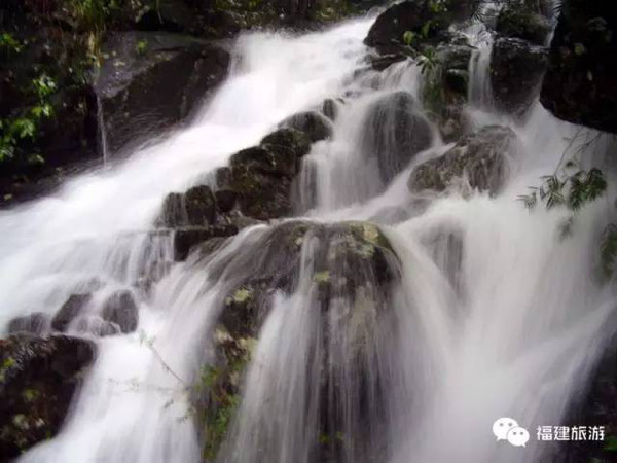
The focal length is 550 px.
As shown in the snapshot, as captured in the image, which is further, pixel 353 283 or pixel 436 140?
pixel 436 140

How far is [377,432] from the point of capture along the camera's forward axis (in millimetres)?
3568

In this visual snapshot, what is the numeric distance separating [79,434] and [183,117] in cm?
509

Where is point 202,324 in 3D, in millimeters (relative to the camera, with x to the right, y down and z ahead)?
(-787, 688, 4102)

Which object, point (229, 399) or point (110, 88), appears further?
point (110, 88)

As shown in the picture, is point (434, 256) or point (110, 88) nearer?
point (434, 256)

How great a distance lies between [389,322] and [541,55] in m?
4.50

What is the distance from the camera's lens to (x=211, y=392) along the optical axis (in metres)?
3.73

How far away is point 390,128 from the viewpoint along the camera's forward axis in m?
6.90

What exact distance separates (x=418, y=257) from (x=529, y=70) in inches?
140

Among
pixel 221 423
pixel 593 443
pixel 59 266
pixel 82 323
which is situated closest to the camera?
pixel 593 443

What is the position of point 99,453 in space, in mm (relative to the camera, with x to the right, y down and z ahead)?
(-1398, 1481, 3707)

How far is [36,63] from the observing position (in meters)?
7.18

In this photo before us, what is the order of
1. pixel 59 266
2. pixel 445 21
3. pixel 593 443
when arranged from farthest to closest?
pixel 445 21 → pixel 59 266 → pixel 593 443

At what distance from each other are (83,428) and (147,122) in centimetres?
467

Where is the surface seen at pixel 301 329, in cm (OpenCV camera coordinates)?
(-5, 66, 374)

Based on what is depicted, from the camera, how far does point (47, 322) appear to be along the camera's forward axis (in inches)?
176

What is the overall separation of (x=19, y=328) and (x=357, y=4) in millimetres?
10244

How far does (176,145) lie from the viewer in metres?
7.48

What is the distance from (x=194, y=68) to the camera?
27.1 ft

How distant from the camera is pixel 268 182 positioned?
6148mm

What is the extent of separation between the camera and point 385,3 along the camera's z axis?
1227cm

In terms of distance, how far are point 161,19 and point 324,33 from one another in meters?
3.57
